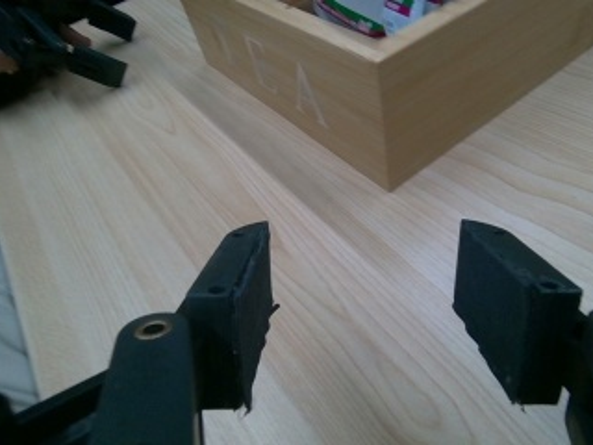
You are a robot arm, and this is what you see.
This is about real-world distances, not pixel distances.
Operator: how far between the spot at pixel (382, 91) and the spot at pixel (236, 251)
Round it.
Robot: Around 11 cm.
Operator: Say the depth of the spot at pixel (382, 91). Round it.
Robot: It's 17 cm away.
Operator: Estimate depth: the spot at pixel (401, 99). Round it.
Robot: Close to 17 cm.
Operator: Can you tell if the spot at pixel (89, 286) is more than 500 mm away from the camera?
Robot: No.
